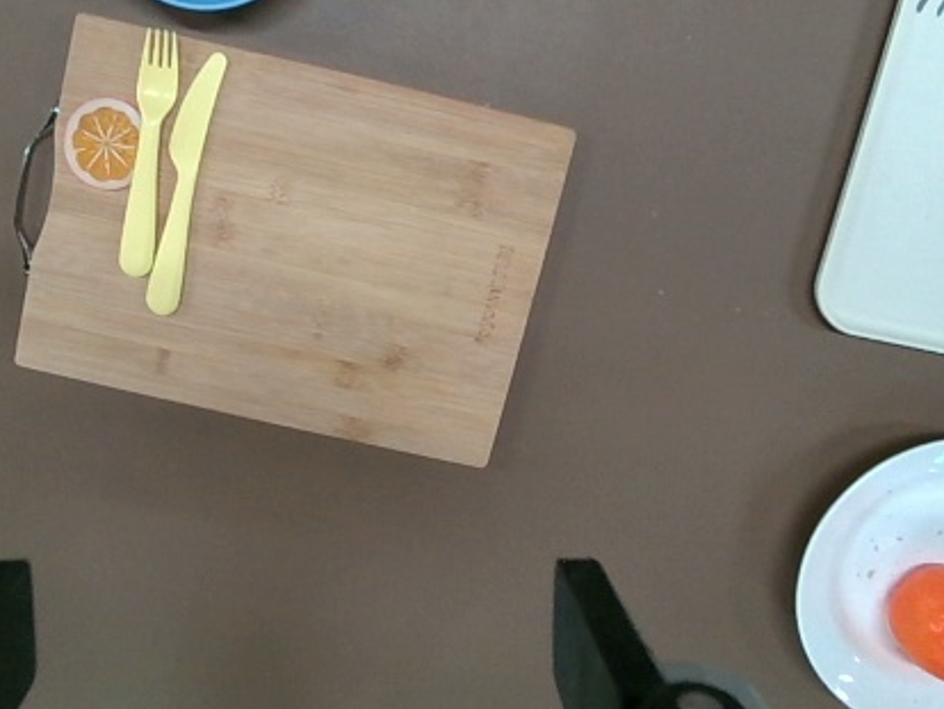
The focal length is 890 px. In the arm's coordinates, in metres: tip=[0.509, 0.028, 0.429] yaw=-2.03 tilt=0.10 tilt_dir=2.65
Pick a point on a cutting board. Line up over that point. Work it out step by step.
Cutting board: pixel (372, 217)
Spot straight below the gripper: (338, 217)
Error right in the image ≈ 0.022 m
Error up in the image ≈ 0.000 m
Image right, in the arm's axes = (cos(yaw), sin(yaw)) = (cos(-2.03), sin(-2.03)) = (-0.443, -0.896)
Image up, in the arm's axes = (-sin(yaw), cos(yaw)) = (0.896, -0.443)
Move = error right × image right + error up × image up = 0.022 × (-0.443, -0.896) + 0.000 × (0.896, -0.443) = (-0.010, -0.020) m
New position = tip + move = (0.509, 0.028) + (-0.010, -0.020) = (0.499, 0.008) m
Length of the move = √((-0.010)² + (-0.020)²) = 0.022 m
Lined up already (within 0.02 m)? 0.022 ≥ 0.02, so no
